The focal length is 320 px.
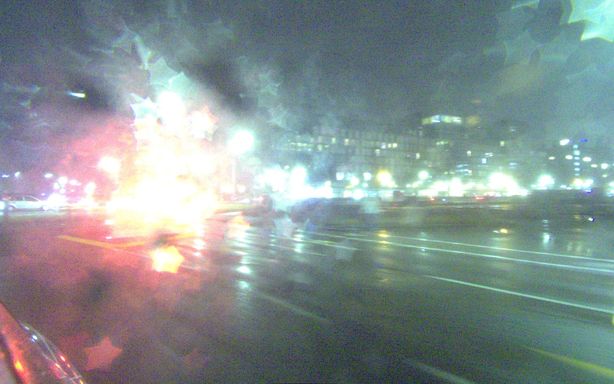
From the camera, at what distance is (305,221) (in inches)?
678

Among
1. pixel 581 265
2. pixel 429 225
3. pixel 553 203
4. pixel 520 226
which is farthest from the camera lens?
pixel 553 203

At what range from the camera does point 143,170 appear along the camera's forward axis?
16224 mm

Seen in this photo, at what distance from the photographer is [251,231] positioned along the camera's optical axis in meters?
14.1

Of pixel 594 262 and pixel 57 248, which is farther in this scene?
pixel 57 248

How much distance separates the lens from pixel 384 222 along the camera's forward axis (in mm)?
16384

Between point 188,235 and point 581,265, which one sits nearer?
point 581,265

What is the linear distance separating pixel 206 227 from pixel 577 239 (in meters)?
14.8

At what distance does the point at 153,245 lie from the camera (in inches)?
392

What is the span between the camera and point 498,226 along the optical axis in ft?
58.5

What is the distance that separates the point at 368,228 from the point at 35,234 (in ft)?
45.9

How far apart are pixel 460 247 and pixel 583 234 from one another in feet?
27.1

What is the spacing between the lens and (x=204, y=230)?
13.5 meters

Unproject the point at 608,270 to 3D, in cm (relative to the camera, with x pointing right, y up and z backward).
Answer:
(626, -158, -652)

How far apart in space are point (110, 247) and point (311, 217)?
10.6m

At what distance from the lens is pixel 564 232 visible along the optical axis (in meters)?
14.5

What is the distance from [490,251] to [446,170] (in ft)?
201

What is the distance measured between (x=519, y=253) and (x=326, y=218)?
31.8 ft

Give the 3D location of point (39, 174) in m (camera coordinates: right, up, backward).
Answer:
(-9.49, 0.56, -11.53)

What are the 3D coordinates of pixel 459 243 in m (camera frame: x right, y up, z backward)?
(5.22, -1.69, -10.59)

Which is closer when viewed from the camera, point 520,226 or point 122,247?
point 122,247

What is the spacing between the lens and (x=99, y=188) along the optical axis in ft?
82.0

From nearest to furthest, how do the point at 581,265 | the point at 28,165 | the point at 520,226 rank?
the point at 581,265
the point at 28,165
the point at 520,226
